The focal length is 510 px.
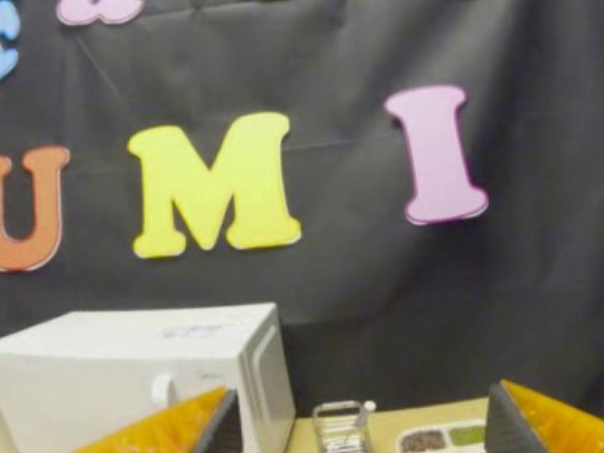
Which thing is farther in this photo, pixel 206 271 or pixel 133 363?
pixel 206 271

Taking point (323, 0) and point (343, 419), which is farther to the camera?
point (323, 0)

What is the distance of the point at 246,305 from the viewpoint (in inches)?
37.19

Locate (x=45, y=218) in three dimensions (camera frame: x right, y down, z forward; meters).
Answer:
(-0.601, -0.013, 1.067)

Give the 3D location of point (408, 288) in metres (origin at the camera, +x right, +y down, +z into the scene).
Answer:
(0.213, 0.144, 0.989)

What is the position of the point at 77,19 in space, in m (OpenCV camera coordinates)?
(-0.573, -0.571, 1.062)

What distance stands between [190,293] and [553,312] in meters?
0.765

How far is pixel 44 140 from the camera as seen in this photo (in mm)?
1076

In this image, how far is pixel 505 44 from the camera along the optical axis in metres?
0.929

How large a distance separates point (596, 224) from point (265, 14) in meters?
0.887

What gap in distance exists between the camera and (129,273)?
1.056m

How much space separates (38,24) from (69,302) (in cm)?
79.7

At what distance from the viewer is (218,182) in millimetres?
1039

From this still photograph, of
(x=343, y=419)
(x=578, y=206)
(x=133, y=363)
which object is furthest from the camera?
(x=578, y=206)

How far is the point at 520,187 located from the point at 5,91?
1259 mm

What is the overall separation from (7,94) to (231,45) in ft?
1.996

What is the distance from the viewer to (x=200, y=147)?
1.046 m

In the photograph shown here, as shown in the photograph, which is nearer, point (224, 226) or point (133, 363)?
point (133, 363)

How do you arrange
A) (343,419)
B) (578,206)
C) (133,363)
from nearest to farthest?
(133,363) < (343,419) < (578,206)

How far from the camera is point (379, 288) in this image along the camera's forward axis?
0.981 metres

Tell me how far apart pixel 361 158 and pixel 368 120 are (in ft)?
0.297

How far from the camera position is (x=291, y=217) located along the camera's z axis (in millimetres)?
1025

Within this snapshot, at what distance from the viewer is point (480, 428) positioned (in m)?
0.745
